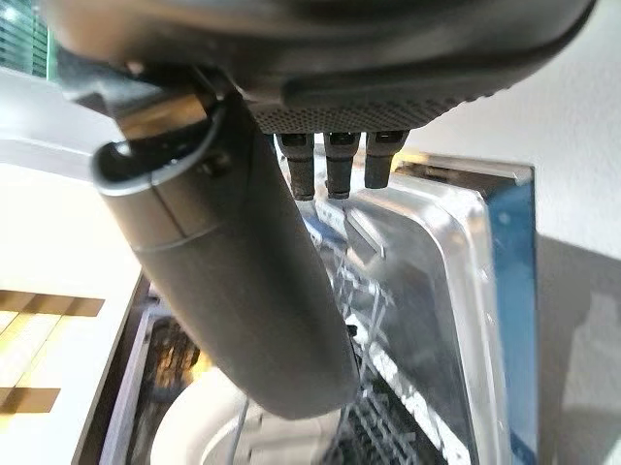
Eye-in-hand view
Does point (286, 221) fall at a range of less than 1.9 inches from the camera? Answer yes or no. No
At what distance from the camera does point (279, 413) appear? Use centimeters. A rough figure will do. 9 centimeters
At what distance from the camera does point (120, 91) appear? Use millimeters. 49 millimeters
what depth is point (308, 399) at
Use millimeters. 84 millimeters
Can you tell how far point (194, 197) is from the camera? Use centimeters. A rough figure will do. 5 centimeters
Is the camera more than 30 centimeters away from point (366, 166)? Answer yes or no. No
